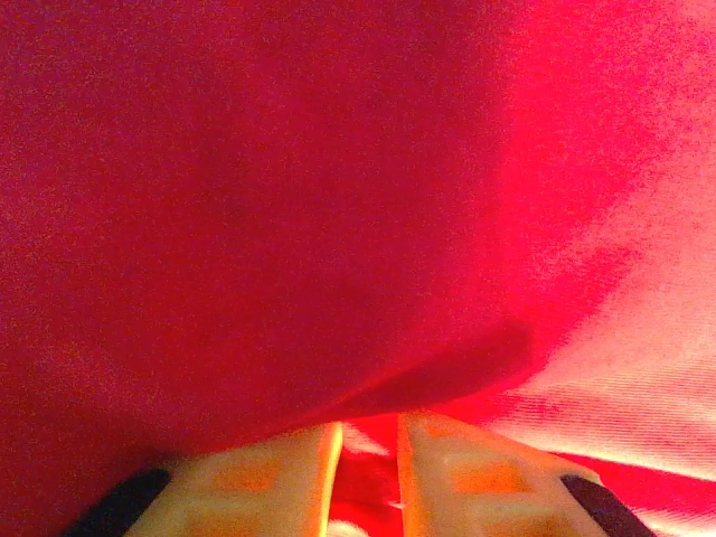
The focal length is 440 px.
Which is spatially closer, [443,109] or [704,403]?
[443,109]

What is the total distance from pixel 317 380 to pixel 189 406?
0.02 meters

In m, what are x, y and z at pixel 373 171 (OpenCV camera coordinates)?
(0.003, -0.016, 0.073)

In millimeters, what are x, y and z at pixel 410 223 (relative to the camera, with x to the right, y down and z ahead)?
(9, -8, 76)

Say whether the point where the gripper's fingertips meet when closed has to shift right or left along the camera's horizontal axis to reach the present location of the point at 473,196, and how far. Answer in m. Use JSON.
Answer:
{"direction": "right", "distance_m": 0.019}

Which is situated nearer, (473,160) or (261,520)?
(261,520)

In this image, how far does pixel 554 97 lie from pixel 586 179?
17 millimetres

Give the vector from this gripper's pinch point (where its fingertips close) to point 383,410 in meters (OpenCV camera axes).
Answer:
(0.004, -0.005, -0.005)

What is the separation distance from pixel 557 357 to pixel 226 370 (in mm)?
67

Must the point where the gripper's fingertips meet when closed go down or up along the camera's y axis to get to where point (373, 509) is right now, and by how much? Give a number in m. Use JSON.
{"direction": "down", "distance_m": 0.019}

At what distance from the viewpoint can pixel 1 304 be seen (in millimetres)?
63

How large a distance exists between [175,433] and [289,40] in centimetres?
6.6

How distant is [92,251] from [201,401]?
3.0 centimetres

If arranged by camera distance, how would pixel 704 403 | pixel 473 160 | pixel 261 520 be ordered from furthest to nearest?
1. pixel 704 403
2. pixel 473 160
3. pixel 261 520

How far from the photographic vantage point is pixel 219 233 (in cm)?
7.2

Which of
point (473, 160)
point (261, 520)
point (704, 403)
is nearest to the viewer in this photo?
point (261, 520)

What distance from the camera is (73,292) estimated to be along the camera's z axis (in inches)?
2.66

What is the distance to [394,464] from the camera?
0.308 ft

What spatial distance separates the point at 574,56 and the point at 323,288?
0.189 feet

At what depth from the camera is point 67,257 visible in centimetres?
6.6

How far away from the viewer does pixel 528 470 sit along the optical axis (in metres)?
0.06

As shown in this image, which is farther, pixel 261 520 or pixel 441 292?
pixel 441 292

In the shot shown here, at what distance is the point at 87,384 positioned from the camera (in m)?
0.07

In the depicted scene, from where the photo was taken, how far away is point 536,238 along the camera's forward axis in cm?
8.3

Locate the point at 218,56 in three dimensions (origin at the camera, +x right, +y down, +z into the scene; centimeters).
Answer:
(-2.0, -3.1, 6.3)

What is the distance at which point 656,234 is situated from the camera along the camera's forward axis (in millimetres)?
85

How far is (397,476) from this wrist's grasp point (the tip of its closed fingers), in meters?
0.01
